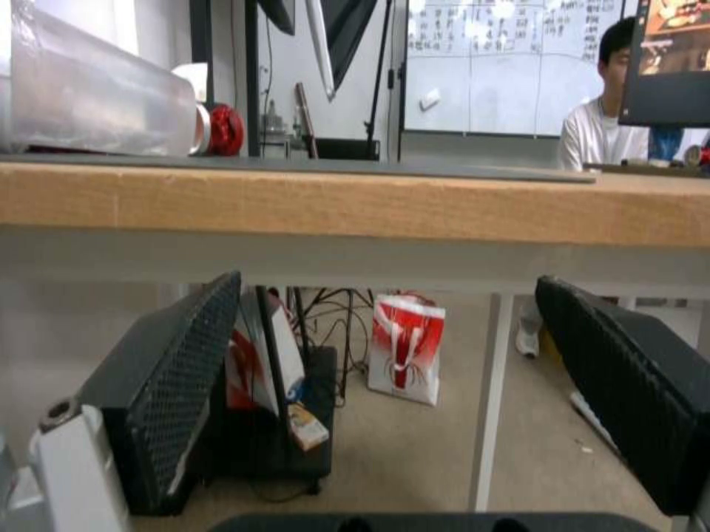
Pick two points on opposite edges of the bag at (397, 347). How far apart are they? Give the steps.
True size ≈ 27.6 cm
Edges: (372, 345), (439, 351)
Size in pixels = √((439 - 372)² + (351 - 345)²) = 67 px
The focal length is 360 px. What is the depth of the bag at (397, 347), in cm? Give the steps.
Depth = focal length · true size / size in pixels = 360 · 27.6 / 67 = 148.3 cm
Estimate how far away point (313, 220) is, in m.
0.171
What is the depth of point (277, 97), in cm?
273.9
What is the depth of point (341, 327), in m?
2.098
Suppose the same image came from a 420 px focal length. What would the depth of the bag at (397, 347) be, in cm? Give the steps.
Depth = focal length · true size / size in pixels = 420 · 27.6 / 67 = 173.0 cm
